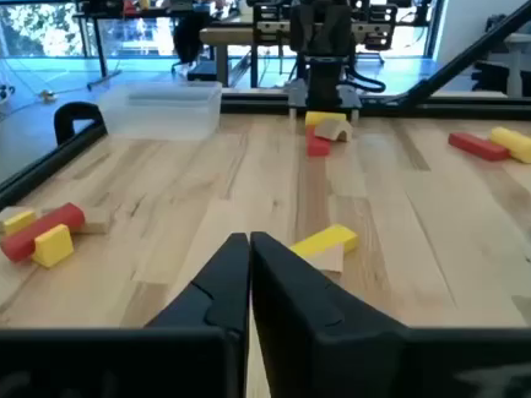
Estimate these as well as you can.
**quick check: the yellow block near (53,243) or the wood block near (334,129) closer to cam?**
The yellow block

**How wide is the yellow block near (53,243), so I know how far to open the claw in m?**
About 0.038 m

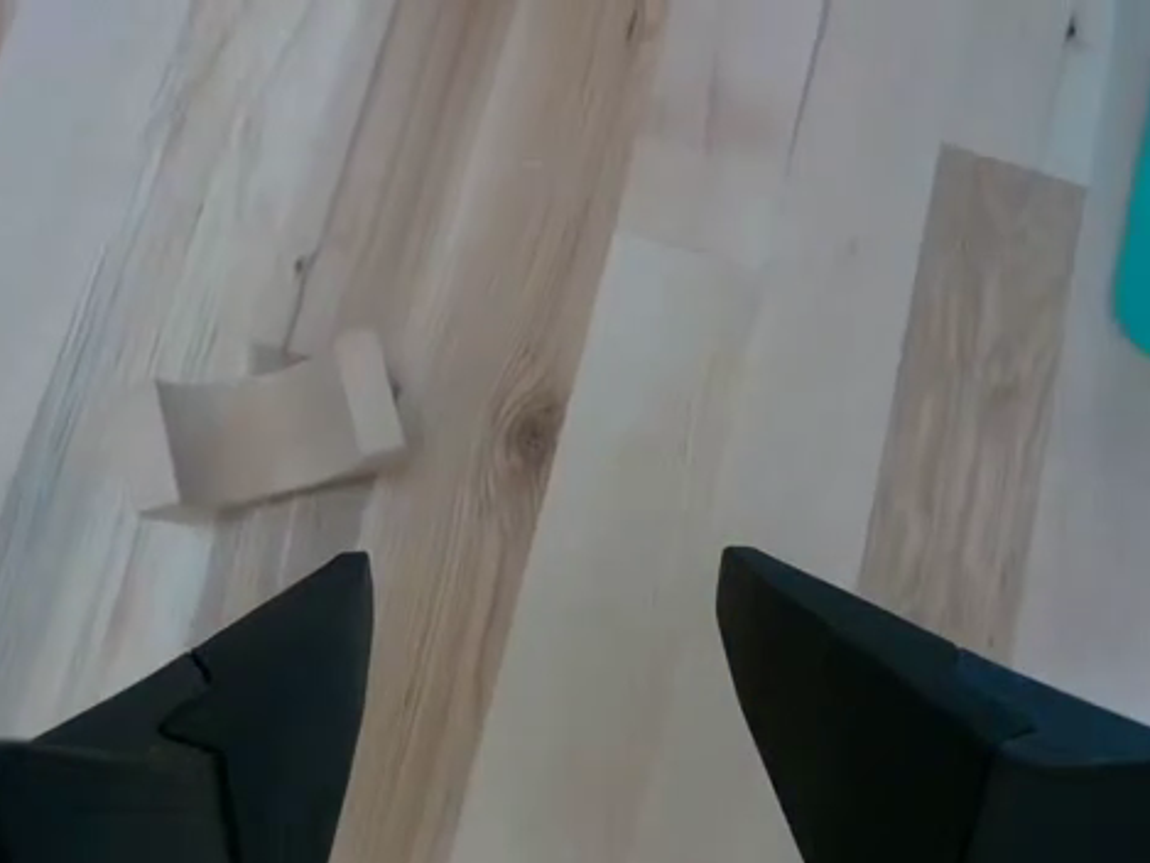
**How wide is the wood block near (243,442), so I know how far to open the claw in m?**
About 0.031 m

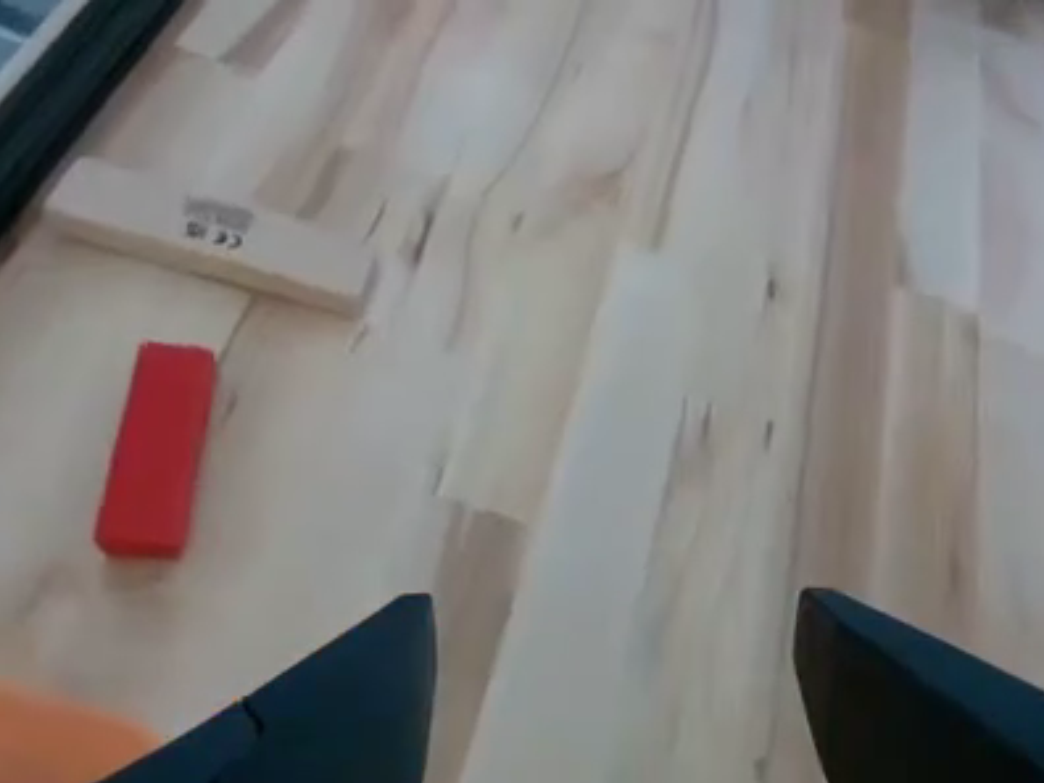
**How wide is the red block near (138,528), so I know how far to open the claw in m?**
About 0.026 m

